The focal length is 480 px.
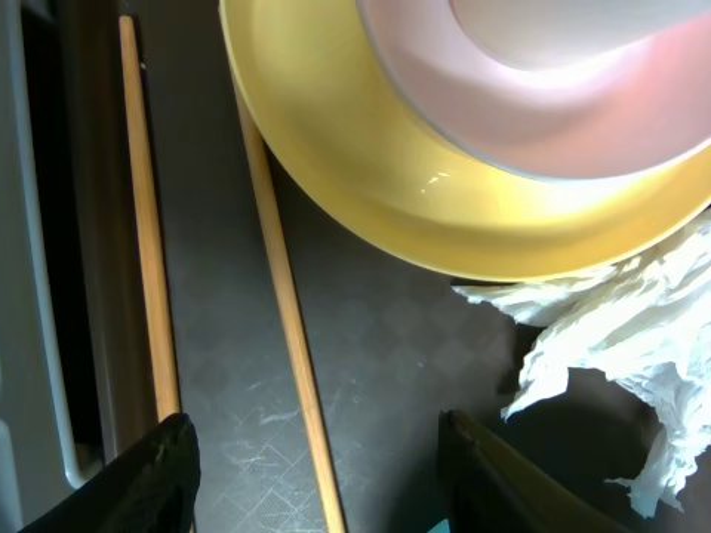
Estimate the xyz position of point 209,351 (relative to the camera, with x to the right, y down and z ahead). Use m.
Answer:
(-0.053, 0.031, 0.168)

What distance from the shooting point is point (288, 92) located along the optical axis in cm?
16.1

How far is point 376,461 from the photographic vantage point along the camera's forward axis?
17.8 cm

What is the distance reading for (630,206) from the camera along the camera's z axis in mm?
173

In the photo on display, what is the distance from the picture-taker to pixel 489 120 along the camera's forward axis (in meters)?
0.17

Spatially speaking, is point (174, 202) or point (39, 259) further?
point (174, 202)

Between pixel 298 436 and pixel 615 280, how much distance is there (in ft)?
0.41

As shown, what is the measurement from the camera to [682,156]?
0.14m

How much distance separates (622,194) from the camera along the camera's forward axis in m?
0.17

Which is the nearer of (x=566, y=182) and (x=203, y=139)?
(x=566, y=182)

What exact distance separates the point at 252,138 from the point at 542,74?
10.3 centimetres

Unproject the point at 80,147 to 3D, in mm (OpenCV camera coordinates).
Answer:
(-94, -41, 156)

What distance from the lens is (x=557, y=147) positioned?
15.2 centimetres

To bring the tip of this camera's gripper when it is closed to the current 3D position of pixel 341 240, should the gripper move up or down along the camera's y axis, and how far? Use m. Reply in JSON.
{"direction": "up", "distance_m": 0.043}

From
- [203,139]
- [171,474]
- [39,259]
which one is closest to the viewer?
[171,474]

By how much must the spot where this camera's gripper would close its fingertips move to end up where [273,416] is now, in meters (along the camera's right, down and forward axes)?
(-0.020, 0.021, 0.078)

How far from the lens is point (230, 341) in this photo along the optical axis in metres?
0.17

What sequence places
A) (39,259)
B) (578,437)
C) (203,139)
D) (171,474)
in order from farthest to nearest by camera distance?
(578,437) → (203,139) → (39,259) → (171,474)

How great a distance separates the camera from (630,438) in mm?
189

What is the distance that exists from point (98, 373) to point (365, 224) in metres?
0.11

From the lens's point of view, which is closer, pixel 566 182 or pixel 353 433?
pixel 566 182

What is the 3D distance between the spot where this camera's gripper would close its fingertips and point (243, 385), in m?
0.08

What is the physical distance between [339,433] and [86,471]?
8.6cm

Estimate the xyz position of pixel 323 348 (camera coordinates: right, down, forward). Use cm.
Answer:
(-1.2, 3.0, 17.3)

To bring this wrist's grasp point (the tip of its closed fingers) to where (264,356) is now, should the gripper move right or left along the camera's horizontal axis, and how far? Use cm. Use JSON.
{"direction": "left", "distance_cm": 2.3}

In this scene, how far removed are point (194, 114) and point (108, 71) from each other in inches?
1.29

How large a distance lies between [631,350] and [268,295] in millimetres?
127
